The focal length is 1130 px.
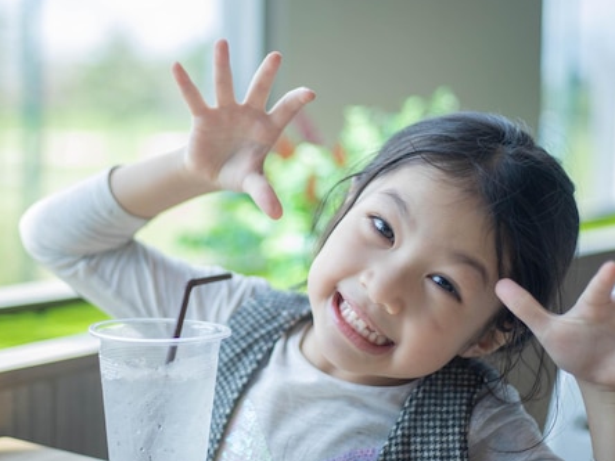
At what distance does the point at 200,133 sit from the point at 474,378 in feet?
1.51

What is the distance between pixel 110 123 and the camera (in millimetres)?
3477

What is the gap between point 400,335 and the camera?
49.7 inches

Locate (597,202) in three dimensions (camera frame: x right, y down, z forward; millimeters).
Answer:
(1506, -144, 5918)

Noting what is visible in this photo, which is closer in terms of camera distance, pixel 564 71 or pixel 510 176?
pixel 510 176

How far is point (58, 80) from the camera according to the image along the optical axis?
3254 millimetres

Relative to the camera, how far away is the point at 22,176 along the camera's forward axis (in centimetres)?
317

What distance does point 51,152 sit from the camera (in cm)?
324

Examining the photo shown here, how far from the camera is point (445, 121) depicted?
1428mm

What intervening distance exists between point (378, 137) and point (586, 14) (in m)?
3.27

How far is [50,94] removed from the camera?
323 cm

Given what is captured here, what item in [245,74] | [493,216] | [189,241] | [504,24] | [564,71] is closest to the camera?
[493,216]

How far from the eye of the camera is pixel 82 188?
1.58m

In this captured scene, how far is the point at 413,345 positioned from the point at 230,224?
1.84 meters

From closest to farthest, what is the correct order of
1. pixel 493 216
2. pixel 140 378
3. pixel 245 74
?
pixel 140 378, pixel 493 216, pixel 245 74

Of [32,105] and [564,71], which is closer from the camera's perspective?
[32,105]

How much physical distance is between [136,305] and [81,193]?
0.58ft

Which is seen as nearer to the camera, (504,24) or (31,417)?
(31,417)

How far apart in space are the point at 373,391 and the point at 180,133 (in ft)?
7.70

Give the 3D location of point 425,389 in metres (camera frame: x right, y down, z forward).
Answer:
(0.14, 0.19, 1.37)

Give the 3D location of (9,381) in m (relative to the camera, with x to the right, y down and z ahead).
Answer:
(-0.40, 0.20, 1.50)

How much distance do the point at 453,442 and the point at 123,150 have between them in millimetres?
2364

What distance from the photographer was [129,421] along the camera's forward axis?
110 cm
